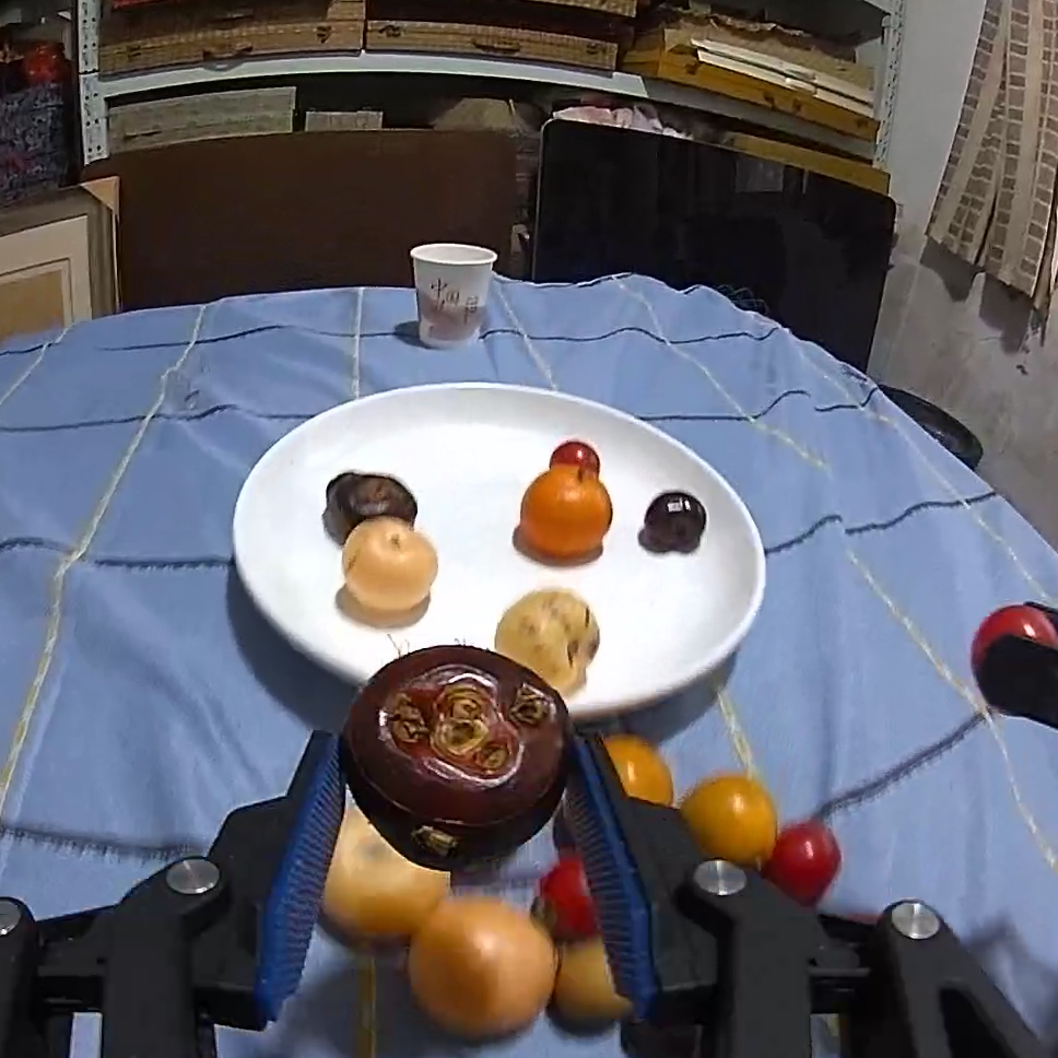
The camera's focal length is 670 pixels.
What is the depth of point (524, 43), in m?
1.041
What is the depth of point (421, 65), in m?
1.052
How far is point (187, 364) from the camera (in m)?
0.515
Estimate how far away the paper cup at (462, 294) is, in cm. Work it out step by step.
Physical size ≈ 6.1 cm
Opposite edges: (415, 294), (488, 294)
Apparent size = 488 - 415 = 73 px
Depth = focal length * physical size / apparent size = 670 * 6.1 / 73 = 56.0 cm
